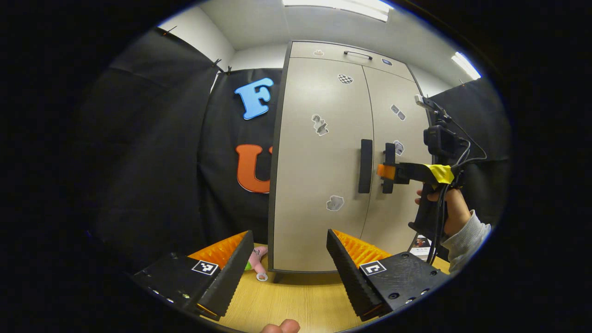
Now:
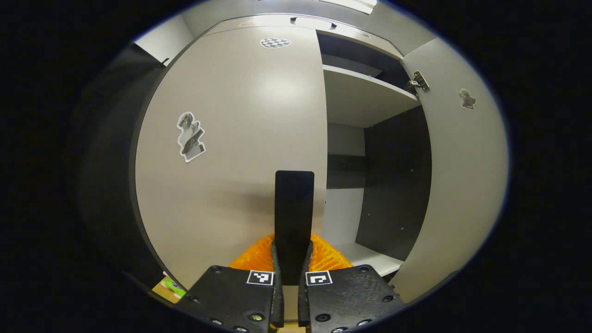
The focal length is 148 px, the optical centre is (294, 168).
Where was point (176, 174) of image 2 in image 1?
[311, 143]
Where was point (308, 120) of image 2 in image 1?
[367, 125]
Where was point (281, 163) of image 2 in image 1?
[358, 141]
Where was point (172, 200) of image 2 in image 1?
[306, 156]
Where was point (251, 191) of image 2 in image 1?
[347, 151]
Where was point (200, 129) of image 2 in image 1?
[323, 124]
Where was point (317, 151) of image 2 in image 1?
[371, 138]
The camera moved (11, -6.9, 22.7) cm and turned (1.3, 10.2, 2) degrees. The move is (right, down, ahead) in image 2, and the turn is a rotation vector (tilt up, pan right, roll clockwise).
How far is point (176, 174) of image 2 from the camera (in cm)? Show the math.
Match in image 1: (311, 143)
Lens distortion: too large to triangulate
Depth: about 13.0 cm
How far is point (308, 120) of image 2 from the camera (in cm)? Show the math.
Match in image 1: (367, 125)
Lens distortion: too large to triangulate
Depth: about 15.0 cm
